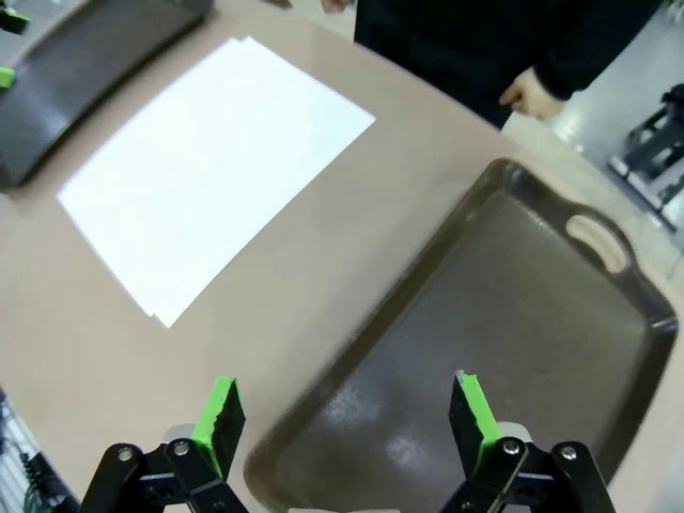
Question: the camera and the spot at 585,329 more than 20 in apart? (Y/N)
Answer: N

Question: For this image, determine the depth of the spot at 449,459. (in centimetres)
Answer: approximately 27.9 cm

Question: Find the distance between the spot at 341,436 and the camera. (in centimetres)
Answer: approximately 29.6 cm

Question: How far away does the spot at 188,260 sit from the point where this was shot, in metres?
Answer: approximately 0.324 m

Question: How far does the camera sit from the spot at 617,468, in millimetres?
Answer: approximately 249 mm

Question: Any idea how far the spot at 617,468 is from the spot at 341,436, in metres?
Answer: approximately 0.258 m

